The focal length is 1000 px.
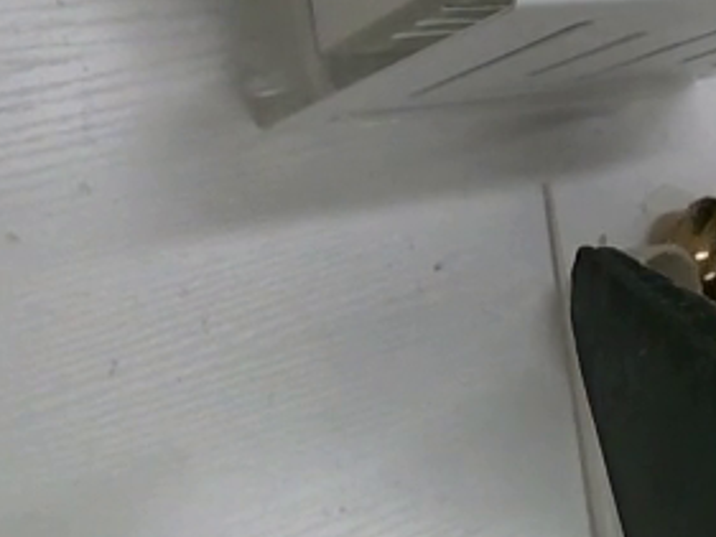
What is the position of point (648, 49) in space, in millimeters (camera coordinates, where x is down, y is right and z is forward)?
(-63, 82, 282)

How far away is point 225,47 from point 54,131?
0.195ft

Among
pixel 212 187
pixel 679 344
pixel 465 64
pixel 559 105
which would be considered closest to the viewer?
pixel 679 344

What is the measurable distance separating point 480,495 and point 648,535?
0.214 metres

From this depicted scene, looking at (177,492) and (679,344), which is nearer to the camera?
(679,344)

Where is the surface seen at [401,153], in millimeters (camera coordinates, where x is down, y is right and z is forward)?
(-38, 14, 327)

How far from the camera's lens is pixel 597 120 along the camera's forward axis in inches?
14.44

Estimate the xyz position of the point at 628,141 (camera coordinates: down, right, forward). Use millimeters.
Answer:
(-48, 100, 373)

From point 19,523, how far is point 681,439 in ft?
0.667

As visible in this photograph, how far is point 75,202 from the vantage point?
276 millimetres

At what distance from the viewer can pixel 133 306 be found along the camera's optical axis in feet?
0.928

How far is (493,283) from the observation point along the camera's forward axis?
341mm

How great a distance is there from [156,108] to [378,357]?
0.341 ft

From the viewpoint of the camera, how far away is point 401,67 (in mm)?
242

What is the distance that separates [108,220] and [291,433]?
0.084 metres

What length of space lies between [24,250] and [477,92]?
0.145 metres

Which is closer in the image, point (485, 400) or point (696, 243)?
point (485, 400)

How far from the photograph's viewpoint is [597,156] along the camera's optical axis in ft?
1.200

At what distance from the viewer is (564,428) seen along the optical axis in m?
0.352

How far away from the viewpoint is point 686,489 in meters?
0.112

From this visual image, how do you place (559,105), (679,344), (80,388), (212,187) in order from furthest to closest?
(559,105) → (212,187) → (80,388) → (679,344)

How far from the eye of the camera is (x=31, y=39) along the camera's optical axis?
27.2 centimetres

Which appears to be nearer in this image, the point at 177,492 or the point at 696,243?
the point at 177,492
